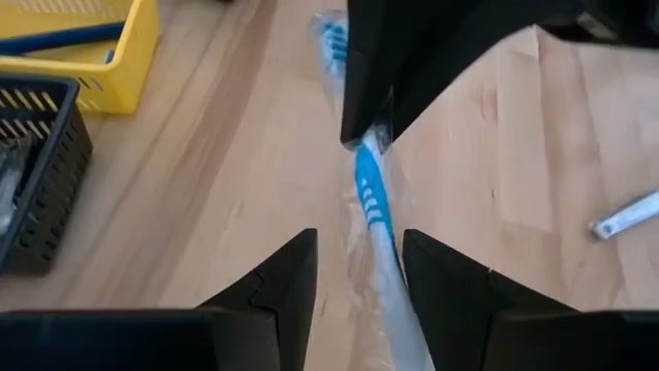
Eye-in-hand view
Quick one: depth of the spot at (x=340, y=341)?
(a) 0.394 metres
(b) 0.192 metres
(b)
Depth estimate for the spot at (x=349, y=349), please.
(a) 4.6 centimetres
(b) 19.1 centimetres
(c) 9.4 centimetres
(b)
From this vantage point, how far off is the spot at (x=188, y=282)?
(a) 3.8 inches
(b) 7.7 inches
(b)
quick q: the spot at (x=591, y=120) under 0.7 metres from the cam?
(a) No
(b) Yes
(b)
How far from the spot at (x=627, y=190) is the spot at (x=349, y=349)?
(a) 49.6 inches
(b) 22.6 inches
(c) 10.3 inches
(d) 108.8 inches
(c)
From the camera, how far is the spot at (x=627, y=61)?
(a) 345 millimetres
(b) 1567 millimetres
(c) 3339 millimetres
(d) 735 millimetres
(a)
